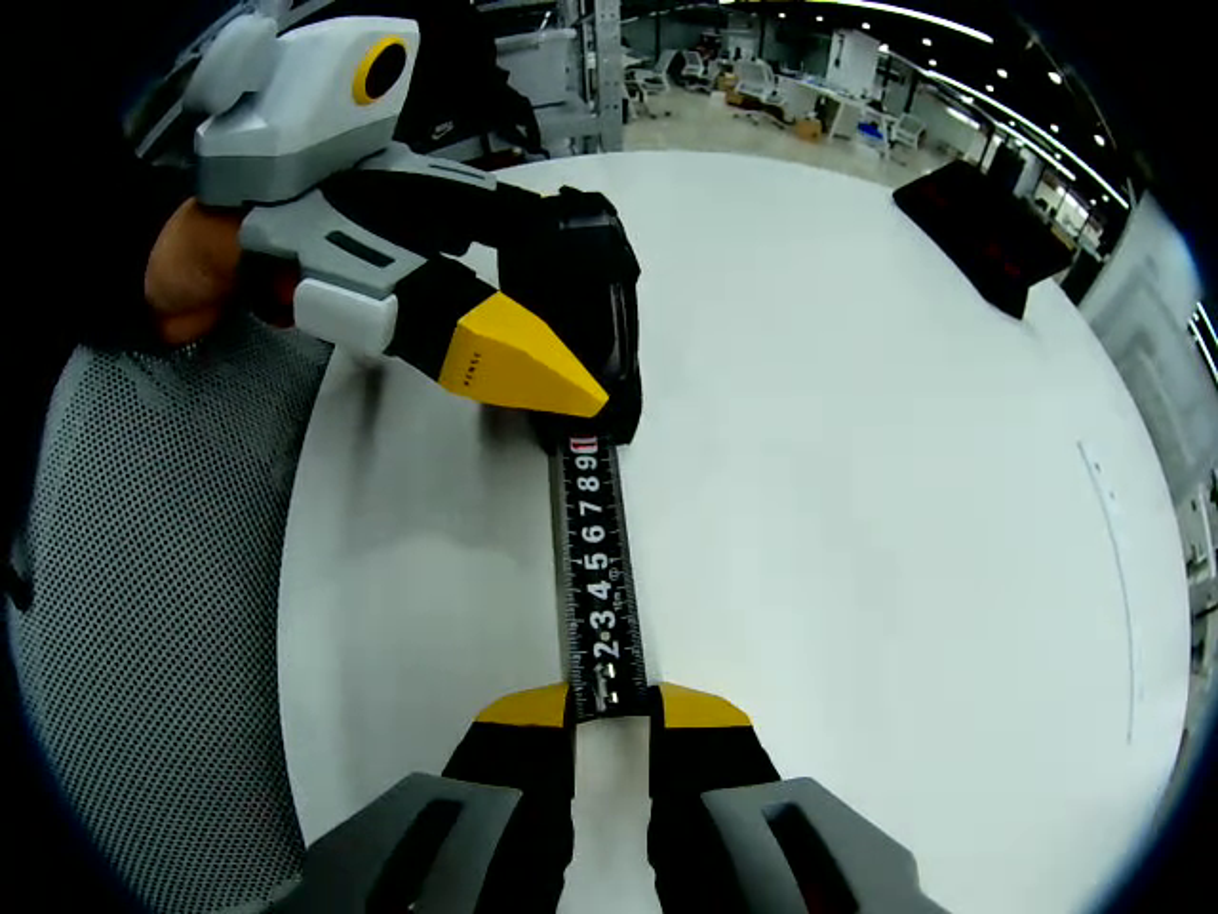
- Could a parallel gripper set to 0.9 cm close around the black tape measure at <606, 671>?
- No.
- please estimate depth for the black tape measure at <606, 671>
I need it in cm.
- The black tape measure at <606, 671> is at a depth of 10.7 cm.
